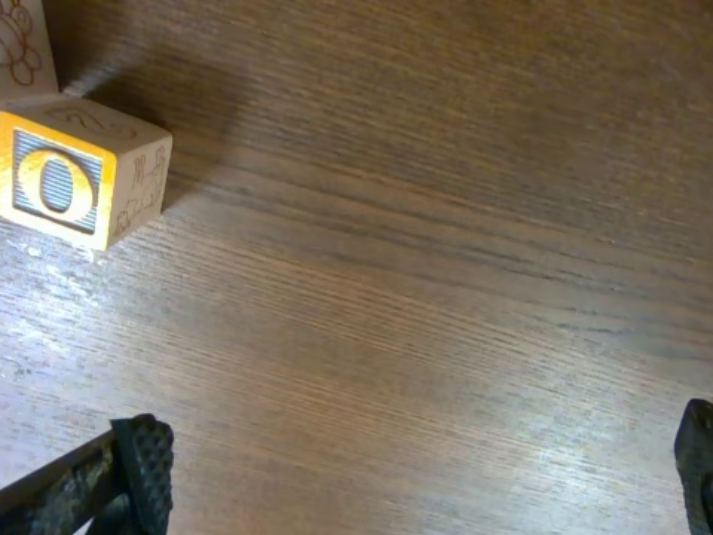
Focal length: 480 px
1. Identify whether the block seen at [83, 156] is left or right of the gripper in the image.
Left.
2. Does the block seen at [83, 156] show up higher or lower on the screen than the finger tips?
Higher.
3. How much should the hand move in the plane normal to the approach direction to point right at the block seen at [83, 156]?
0.083 meters to the left; 0.044 meters up.
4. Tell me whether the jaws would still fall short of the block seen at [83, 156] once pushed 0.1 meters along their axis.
No.
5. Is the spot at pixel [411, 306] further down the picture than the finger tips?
No.
